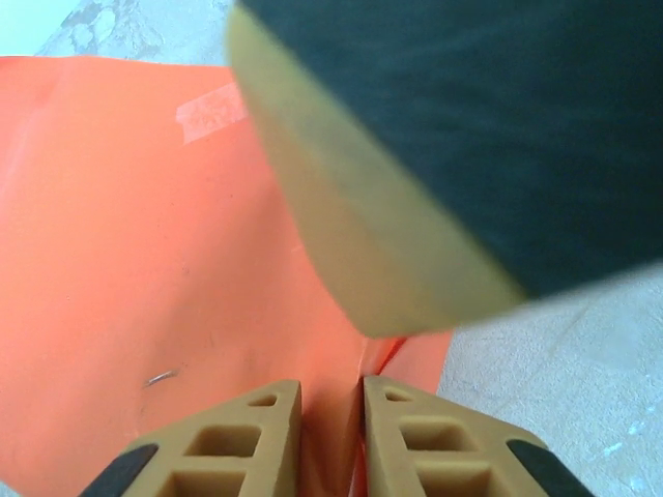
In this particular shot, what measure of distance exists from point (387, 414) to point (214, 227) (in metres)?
0.07

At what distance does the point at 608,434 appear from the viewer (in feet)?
0.41

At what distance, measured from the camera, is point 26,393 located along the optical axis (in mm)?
106

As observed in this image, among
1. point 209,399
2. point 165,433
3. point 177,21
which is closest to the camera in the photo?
point 165,433

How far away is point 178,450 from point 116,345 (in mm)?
54

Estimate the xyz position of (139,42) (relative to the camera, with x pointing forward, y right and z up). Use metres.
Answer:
(0.285, -0.134, 0.144)

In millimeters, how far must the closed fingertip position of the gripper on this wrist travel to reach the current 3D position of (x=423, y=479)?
37

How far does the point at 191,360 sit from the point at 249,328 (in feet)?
0.06

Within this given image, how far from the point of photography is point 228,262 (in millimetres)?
104

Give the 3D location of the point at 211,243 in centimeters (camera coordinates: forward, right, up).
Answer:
(10.7, -3.1, 0.1)

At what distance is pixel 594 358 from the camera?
132mm

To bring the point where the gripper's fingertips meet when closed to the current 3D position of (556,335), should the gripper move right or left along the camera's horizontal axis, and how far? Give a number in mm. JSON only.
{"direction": "right", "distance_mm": 78}

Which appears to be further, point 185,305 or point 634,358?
point 634,358

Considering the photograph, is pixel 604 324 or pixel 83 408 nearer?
pixel 83 408

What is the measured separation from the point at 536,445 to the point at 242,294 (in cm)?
6.8

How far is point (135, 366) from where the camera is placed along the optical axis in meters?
0.10

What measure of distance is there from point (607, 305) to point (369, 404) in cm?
10.6

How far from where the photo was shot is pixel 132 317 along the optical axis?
4.18 inches

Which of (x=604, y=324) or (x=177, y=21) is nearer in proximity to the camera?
(x=604, y=324)

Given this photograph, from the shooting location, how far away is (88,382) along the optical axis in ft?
0.34

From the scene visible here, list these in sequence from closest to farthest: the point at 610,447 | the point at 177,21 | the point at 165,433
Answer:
the point at 165,433 < the point at 610,447 < the point at 177,21

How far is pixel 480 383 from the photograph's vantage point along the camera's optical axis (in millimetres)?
140

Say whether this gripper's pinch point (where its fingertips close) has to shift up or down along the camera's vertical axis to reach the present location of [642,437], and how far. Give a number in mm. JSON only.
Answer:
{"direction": "down", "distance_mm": 24}

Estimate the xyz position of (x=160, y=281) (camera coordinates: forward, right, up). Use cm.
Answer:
(10.8, -4.5, -0.9)

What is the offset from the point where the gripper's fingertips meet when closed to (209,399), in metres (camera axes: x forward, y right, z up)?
(0.002, -0.029, -0.002)

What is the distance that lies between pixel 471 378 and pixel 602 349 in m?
0.04

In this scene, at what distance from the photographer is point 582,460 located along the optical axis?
12.3 cm
